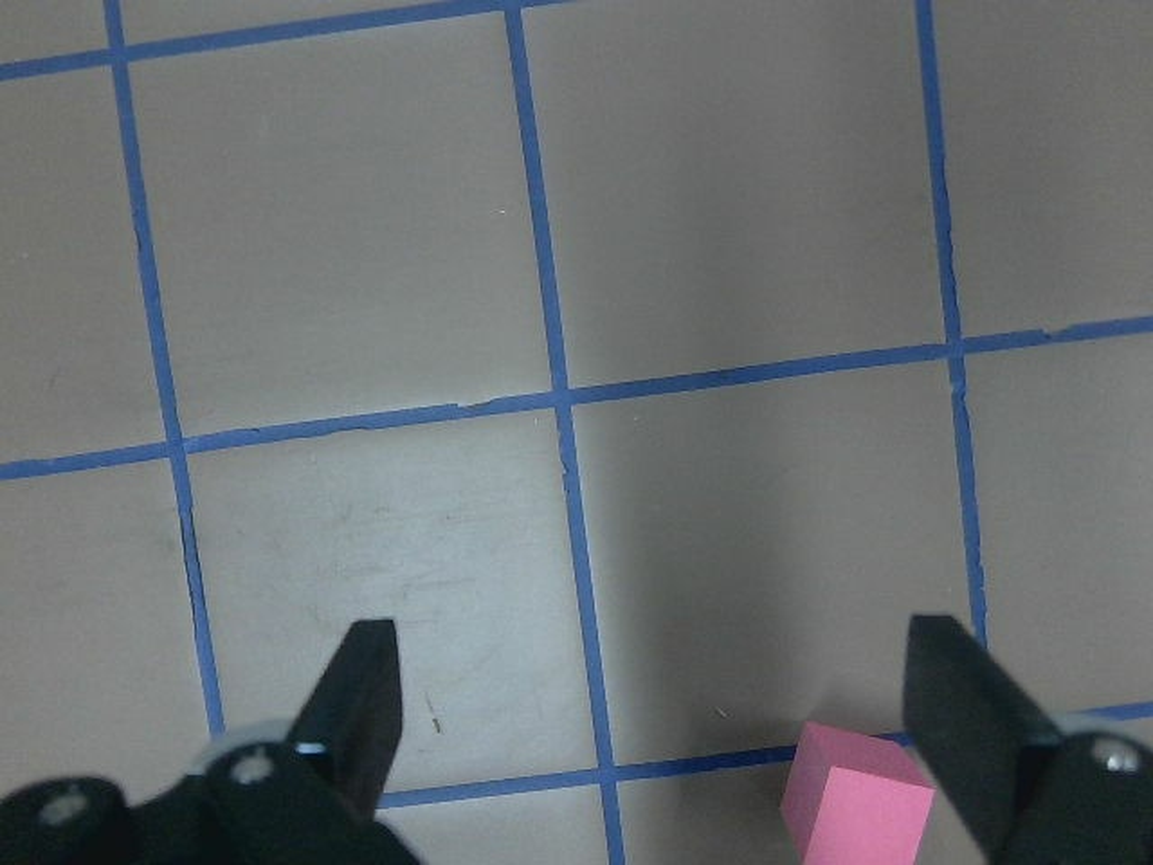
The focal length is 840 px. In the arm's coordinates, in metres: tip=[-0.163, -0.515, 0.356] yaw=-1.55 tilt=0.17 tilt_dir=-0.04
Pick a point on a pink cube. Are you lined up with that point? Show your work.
Pink cube: at (858, 797)
Where the gripper would land: (617, 470)
Error right in the image ≈ 0.130 m
Error up in the image ≈ -0.177 m
Image right, in the arm's axes = (cos(yaw), sin(yaw)) = (cos(-1.55), sin(-1.55)) = (0.021, -1.000)
Image up, in the arm's axes = (-sin(yaw), cos(yaw)) = (1.000, 0.021)
Move = error right × image right + error up × image up = 0.130 × (0.021, -1.000) + (-0.177) × (1.000, 0.021) = (-0.174, -0.134) m
Target = tip + move = (-0.163, -0.515) + (-0.174, -0.134) = (-0.337, -0.649) m
Length of the move = √((-0.174)² + (-0.134)²) = 0.220 m
Lined up (within 0.02 m)? 0.220 ≥ 0.02, so no
